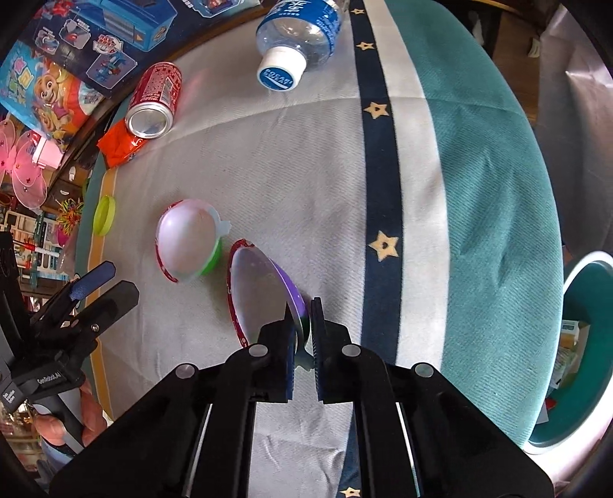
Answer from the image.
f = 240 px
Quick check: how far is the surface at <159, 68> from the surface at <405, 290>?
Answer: I get 33.0 cm.
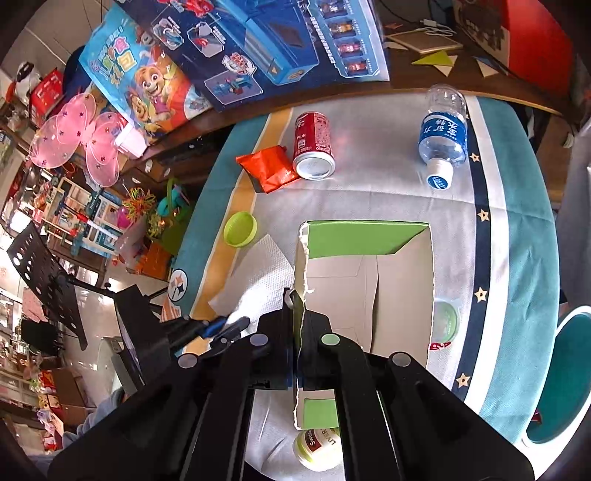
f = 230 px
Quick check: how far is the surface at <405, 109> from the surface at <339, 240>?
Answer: I get 29.8 cm.
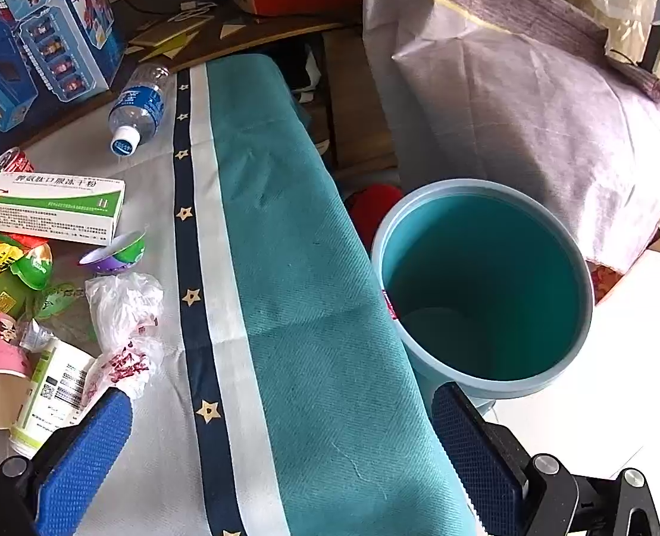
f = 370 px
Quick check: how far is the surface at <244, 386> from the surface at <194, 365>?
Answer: I get 4.1 cm.
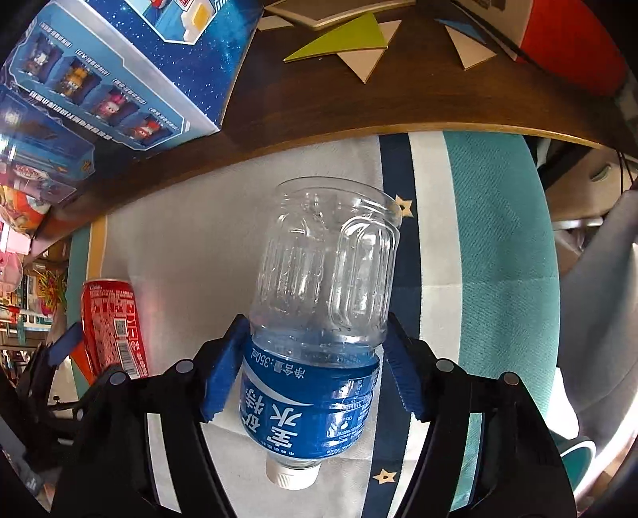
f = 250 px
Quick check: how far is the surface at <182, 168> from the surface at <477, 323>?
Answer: I get 24.1 cm.
